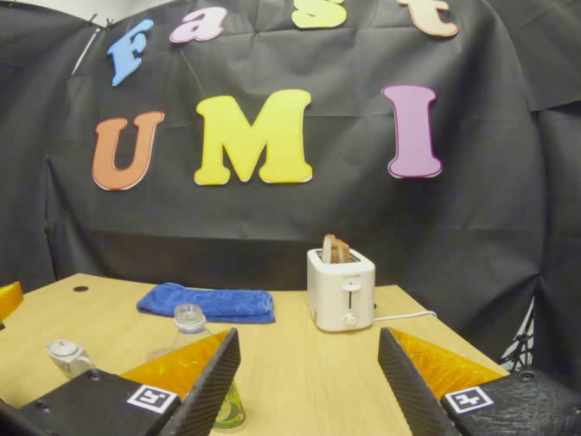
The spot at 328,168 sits 750 millimeters from the camera.
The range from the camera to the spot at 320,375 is 376 millimeters.
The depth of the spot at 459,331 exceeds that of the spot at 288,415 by 410 millimeters.
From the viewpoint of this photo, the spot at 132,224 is 830 millimeters away.
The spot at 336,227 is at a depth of 754 millimeters.
